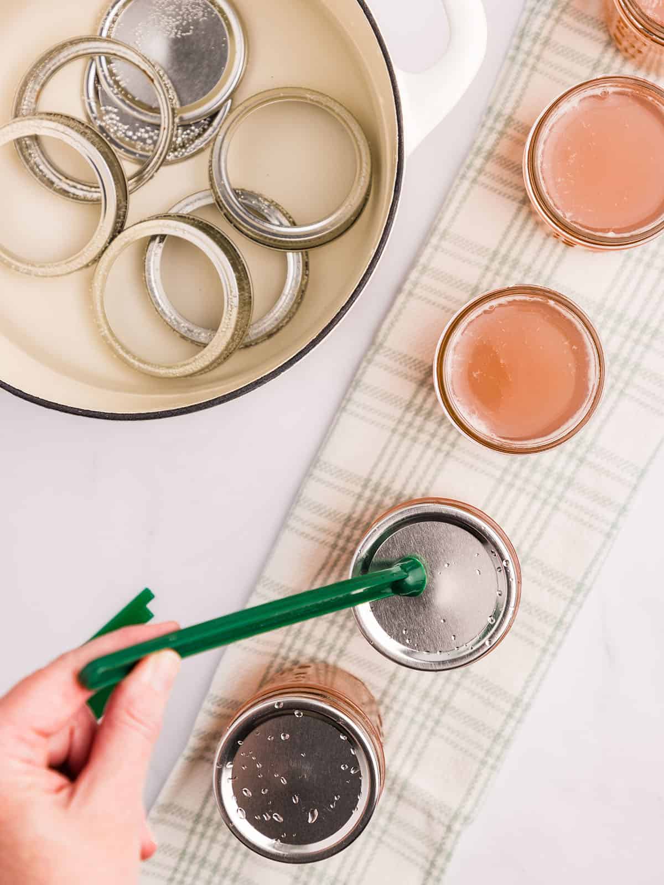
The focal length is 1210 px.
Given the silver canning ring at pixel [259, 325] and the green plastic wand, return the one farther from the camera. Format: JSON
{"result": "silver canning ring"}

For this image, determine the depth of the glass mason jar at pixel [302, 765]. (Unit: centimeters) No need to be exact. Format: JSON
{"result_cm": 52}

What's the distance between the silver canning ring at pixel [259, 325] and the green plastic wand at pixel [262, 620], in centimeters? No need to be exact. Format: JSON
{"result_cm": 14}

How far back from the lens is the metal canning lid at pixel [450, 591], in centimeters? No need to be exact. Format: JSON
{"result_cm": 52}

What is the distance between the camera and the spot at [204, 746], in centimeters? No need to be exact. Format: JSON
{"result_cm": 55}

